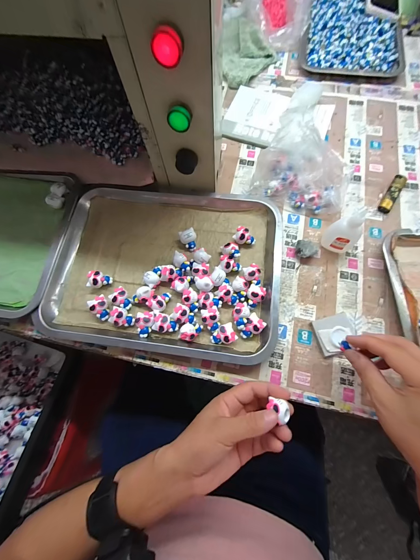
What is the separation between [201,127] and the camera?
0.294 metres

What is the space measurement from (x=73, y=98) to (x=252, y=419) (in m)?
0.602

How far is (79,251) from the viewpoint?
1.241ft

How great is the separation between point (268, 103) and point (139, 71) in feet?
1.051

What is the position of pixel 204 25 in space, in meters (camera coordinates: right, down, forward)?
(-0.005, -0.219, 0.199)

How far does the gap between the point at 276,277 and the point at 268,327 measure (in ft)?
0.241

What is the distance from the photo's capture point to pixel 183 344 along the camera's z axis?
0.321m

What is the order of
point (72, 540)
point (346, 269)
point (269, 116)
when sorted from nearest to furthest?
point (72, 540) < point (346, 269) < point (269, 116)

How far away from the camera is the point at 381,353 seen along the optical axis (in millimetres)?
236

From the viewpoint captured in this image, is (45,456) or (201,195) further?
(45,456)

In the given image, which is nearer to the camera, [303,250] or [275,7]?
[303,250]

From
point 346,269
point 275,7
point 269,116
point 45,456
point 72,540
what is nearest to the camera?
point 72,540

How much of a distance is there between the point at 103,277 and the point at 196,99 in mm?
264

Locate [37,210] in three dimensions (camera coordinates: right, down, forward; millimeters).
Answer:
(-302, -122, 405)

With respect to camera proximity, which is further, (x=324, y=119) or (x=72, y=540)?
(x=324, y=119)

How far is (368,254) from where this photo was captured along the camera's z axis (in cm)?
36.6

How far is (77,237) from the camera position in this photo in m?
0.384

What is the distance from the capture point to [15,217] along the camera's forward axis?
0.416m

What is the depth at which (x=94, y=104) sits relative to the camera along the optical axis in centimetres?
43.3

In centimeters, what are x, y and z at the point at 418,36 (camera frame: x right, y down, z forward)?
(45.8, -53.4, 50.8)

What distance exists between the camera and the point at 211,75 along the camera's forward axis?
9.24 inches

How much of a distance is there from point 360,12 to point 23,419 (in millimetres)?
1146
